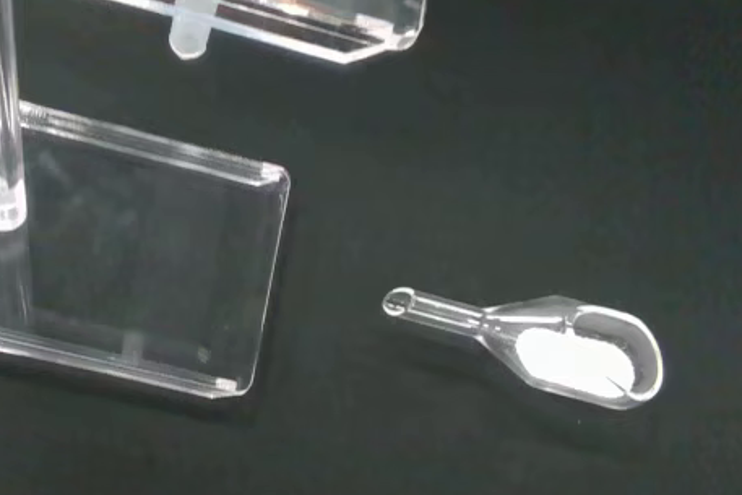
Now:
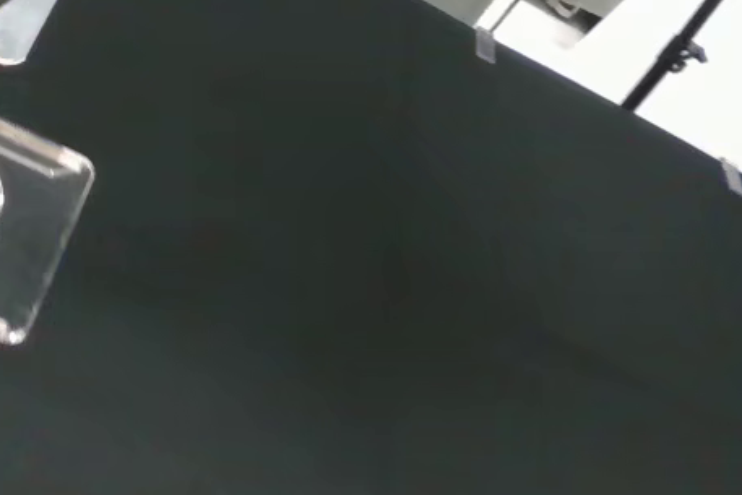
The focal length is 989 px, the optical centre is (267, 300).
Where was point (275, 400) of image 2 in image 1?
[651, 135]
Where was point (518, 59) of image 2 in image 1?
out of view
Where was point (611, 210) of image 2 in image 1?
out of view
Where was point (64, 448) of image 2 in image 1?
[406, 213]
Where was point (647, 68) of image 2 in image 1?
out of view
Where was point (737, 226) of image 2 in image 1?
out of view
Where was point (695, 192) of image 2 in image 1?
out of view
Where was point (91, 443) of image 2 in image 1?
[436, 205]
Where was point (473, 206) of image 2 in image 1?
out of view
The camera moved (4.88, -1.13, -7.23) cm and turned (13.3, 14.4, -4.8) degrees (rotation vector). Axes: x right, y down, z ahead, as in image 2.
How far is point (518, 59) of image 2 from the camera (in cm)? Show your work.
Match in image 1: out of view, so can't triangulate
Depth by eye ≈ 87.9 cm
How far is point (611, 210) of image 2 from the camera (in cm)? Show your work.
Match in image 1: out of view, so can't triangulate
Depth by eye ≈ 80.9 cm
